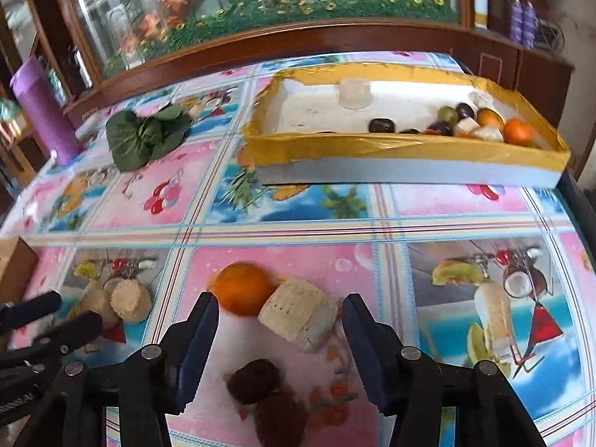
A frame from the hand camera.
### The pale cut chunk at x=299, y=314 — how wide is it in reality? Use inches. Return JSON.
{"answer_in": 1.4}

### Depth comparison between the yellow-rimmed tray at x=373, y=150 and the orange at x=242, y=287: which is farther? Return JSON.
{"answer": "yellow-rimmed tray"}

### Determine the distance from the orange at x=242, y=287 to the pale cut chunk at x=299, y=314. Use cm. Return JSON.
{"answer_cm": 3.6}

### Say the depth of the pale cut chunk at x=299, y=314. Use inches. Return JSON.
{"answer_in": 4.9}

